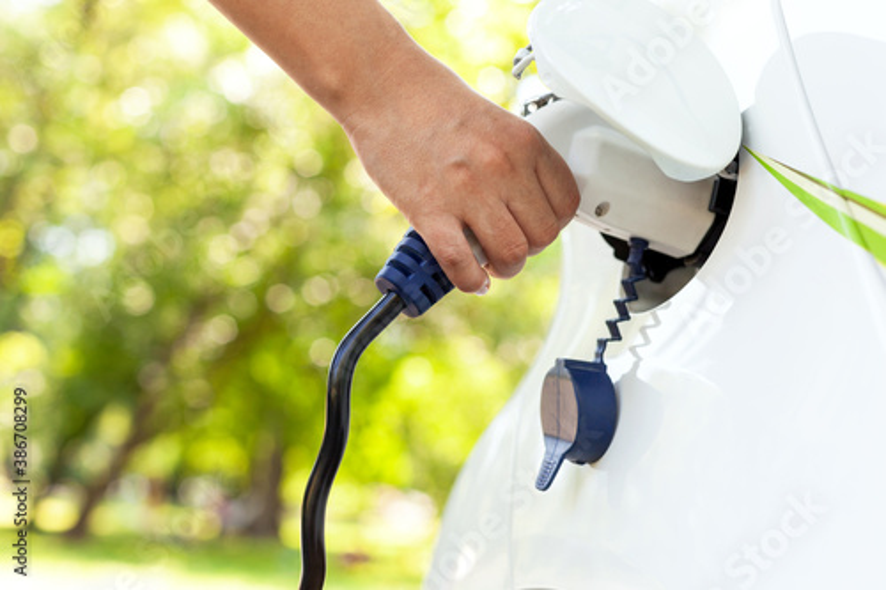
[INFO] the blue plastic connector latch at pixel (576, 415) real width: 43mm
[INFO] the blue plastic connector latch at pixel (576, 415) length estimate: 78mm
